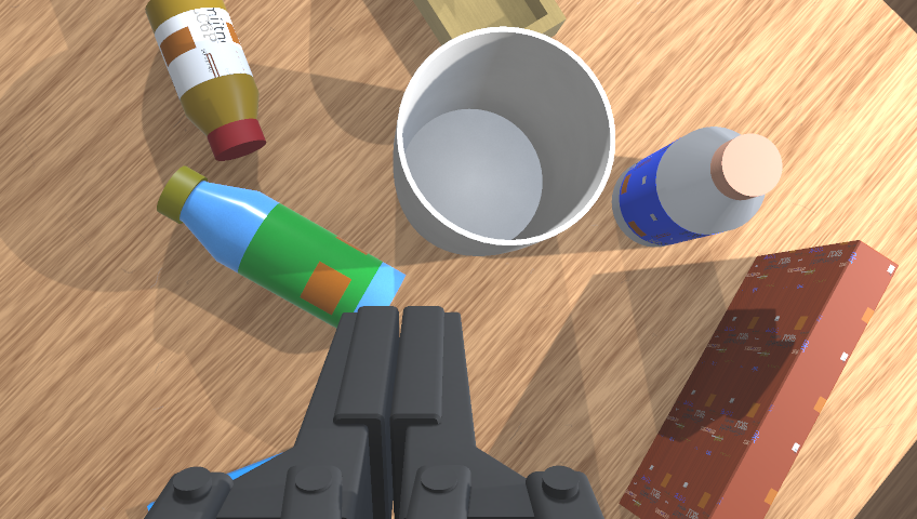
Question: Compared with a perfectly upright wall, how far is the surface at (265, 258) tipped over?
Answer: 68°

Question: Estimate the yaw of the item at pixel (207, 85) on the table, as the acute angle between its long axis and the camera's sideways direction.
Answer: 68°

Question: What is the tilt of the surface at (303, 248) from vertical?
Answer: 73°

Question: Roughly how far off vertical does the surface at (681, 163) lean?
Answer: 30°

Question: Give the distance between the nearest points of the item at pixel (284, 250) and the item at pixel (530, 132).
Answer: 2.4 cm

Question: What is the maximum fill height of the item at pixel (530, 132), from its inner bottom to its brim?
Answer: 12.3 cm

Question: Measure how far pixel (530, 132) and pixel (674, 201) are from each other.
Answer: 11.2 cm

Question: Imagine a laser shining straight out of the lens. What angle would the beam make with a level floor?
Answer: 82°

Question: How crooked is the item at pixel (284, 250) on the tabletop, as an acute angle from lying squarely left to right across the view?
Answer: 29°

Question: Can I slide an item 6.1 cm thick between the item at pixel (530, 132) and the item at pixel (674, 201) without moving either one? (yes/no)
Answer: No

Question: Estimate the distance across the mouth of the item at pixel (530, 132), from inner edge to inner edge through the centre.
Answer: 9.7 cm

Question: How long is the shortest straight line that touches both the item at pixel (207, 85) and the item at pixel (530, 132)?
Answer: 7.4 cm

